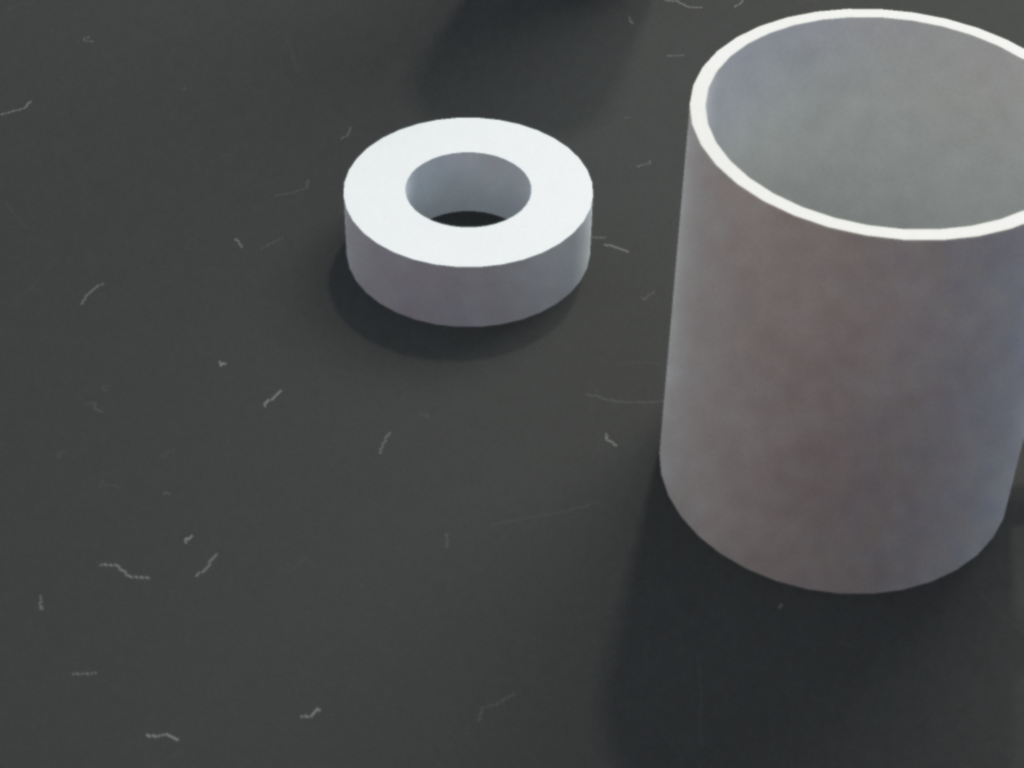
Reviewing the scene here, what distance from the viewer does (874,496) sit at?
1.363ft

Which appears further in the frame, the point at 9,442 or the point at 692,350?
the point at 9,442

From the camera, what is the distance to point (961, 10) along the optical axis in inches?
24.12

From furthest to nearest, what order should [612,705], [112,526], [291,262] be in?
[291,262] → [112,526] → [612,705]

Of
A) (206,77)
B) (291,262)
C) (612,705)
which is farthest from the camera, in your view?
(206,77)

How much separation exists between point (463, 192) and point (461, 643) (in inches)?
5.89

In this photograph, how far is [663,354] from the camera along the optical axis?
493 mm

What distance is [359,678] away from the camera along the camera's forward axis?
0.416 metres

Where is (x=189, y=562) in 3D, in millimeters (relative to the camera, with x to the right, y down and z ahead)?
(-70, 39, 439)

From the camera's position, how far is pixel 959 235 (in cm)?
37.2

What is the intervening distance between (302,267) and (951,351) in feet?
0.617

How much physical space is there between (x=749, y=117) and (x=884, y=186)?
42 millimetres

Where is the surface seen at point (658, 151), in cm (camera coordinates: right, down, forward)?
(4.0, -6.4, 55.6)

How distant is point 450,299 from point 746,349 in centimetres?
11.0

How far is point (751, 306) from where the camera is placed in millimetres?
396

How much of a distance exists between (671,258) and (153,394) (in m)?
0.137

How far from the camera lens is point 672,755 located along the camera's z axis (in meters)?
0.403

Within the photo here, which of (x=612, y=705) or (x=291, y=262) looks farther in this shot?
(x=291, y=262)

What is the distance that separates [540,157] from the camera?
520 mm

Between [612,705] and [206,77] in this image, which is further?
[206,77]

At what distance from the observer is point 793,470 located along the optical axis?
1.363 ft

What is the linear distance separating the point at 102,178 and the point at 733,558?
0.689 feet

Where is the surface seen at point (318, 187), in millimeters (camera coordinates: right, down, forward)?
(-52, -53, 541)
